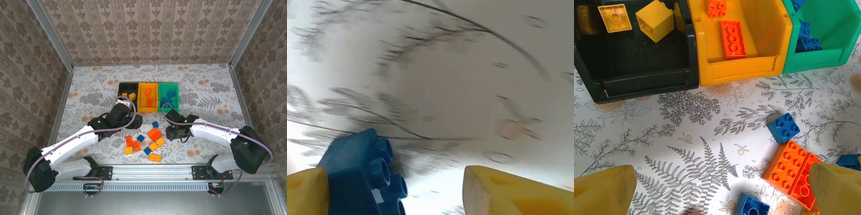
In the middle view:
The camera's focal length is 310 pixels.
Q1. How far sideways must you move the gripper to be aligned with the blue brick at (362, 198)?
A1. 11 millimeters left, more or less.

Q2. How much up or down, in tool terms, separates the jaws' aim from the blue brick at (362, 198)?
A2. I'd say 7 millimeters down.

